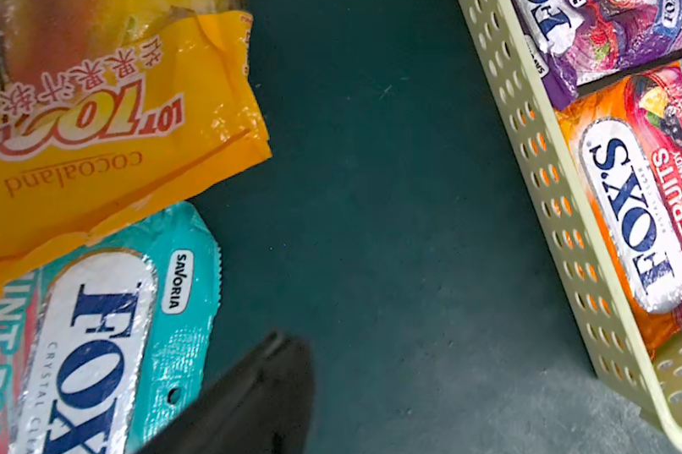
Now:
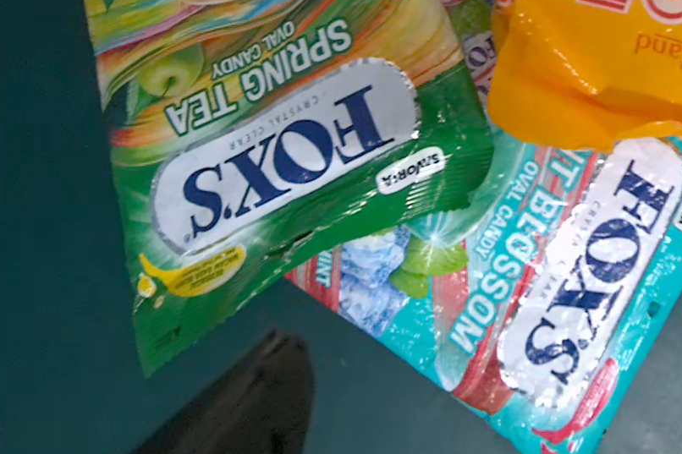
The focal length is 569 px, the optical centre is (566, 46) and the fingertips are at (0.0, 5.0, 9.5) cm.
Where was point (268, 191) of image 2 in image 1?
out of view
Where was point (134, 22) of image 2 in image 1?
out of view
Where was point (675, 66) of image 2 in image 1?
[56, 188]
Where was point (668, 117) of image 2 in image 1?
[53, 235]
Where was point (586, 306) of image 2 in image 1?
[82, 440]
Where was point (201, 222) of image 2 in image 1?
out of view
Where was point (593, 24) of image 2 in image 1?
out of view
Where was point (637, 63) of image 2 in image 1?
[18, 205]
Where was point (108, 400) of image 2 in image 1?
out of view
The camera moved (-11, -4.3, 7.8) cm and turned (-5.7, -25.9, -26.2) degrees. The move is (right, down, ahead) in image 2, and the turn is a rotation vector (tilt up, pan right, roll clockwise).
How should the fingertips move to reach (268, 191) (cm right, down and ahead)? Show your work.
In image 1: out of view, so can't triangulate
Estimated depth ≈ 18.5 cm
Right of the camera ≈ -9.7 cm
Down from the camera ≈ 4.4 cm
From the fingertips = (right, down, depth) − fingertips = (-9.7, 4.4, 18.5) − (0.0, 5.0, 9.5) = (-9.7, -0.6, 9.0) cm
Is that point where the fingertips would close? no
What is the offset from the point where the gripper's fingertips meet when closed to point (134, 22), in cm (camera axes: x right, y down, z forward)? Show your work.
In image 1: out of view, so can't triangulate
Estimated depth ≈ 20.0 cm
Right of the camera = (x − centre x) × depth / focal length = (134 − 566) × 20.0 / 569 = -15.2 cm
Down from the camera = (y − centre y) × depth / focal length = (22 − 46) × 20.0 / 569 = -0.8 cm
From the fingertips = (right, down, depth) − fingertips = (-15.2, -0.8, 20.0) − (0.0, 5.0, 9.5) = (-15.2, -5.8, 10.5) cm
Is that point where the fingertips would close? no
